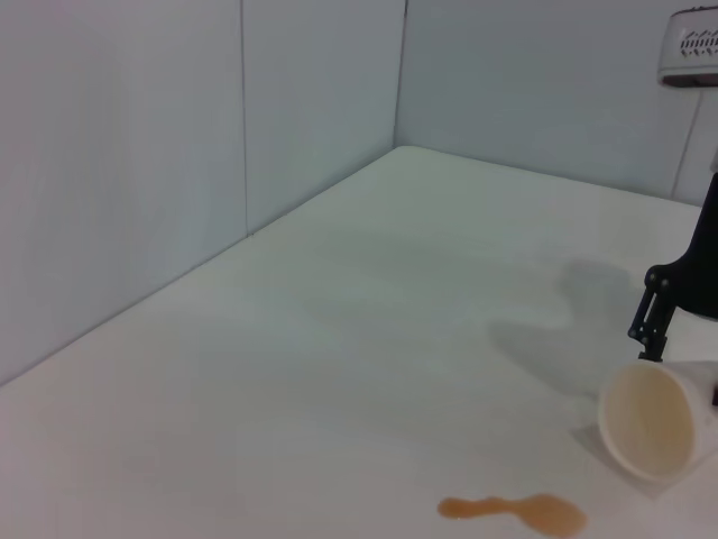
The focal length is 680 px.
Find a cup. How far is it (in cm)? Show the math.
Location: (656, 412)
Endpoints: (657, 364), (657, 481)
Apparent size = 481 - 364 = 117 px
Physical size ≈ 7.4 cm
Distance = focal length * physical size / apparent size = 680 * 7.4 / 117 = 43.0 cm
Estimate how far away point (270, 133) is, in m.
0.705
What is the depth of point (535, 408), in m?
0.504
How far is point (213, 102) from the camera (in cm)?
60.9
